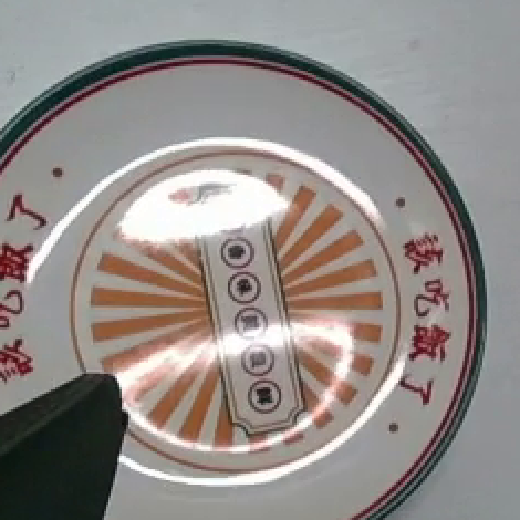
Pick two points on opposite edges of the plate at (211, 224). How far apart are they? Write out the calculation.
Real size ≈ 18.2 cm
Opposite edges: (14, 121), (419, 481)
Size in pixels = √((419 - 14)² + (481 - 121)²) = 542 px
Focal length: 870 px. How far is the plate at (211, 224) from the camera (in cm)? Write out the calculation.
Distance from the camera = focal length · real size / size in pixels = 870 · 18.2 / 542 = 29.2 cm
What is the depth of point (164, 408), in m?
0.290
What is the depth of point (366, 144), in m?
0.318
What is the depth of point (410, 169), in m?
0.318
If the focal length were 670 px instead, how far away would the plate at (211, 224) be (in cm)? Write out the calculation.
Distance from the camera = focal length · real size / size in pixels = 670 · 18.2 / 542 = 22.5 cm
